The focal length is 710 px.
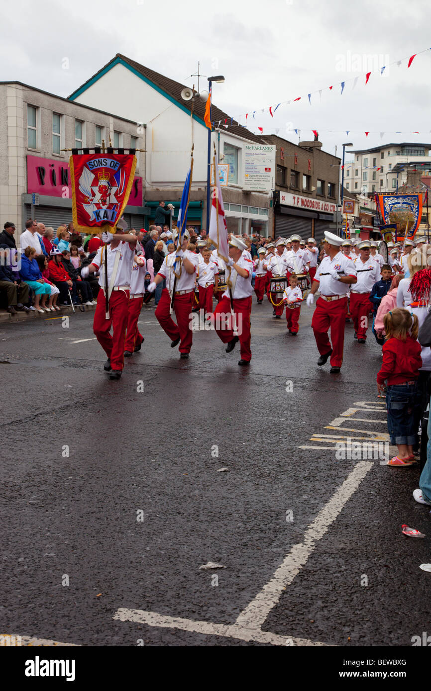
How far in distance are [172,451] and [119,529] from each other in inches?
66.2

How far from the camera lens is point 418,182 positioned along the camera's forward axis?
66250 millimetres

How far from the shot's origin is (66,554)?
12.6 feet

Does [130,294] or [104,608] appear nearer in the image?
[104,608]

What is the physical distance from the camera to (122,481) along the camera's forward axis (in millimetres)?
5094

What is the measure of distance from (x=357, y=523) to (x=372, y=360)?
715 centimetres

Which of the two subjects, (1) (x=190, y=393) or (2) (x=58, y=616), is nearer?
(2) (x=58, y=616)

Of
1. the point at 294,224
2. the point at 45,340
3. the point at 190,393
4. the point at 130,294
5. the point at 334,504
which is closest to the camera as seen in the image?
the point at 334,504

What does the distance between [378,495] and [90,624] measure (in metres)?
2.42

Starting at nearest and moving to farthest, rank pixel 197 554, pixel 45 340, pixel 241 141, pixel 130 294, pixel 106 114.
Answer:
pixel 197 554 → pixel 130 294 → pixel 45 340 → pixel 106 114 → pixel 241 141

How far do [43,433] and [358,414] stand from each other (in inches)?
126

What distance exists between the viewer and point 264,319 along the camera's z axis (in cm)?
1736

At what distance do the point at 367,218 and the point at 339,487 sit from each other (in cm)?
7016

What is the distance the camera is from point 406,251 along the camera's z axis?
12.6 m

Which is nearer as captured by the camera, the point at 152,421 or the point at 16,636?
the point at 16,636

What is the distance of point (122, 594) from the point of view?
3.42 m

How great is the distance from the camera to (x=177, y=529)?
423 cm

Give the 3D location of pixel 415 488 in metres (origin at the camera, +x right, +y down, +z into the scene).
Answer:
(1.42, 1.02, 5.07)

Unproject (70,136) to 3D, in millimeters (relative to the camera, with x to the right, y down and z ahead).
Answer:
(-5800, -8347, 28484)

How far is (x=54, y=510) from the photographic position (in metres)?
4.50

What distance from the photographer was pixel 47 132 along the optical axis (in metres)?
26.8

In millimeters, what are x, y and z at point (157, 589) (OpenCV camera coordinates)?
(-286, 1193, 3480)

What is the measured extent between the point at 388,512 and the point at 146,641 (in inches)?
81.8
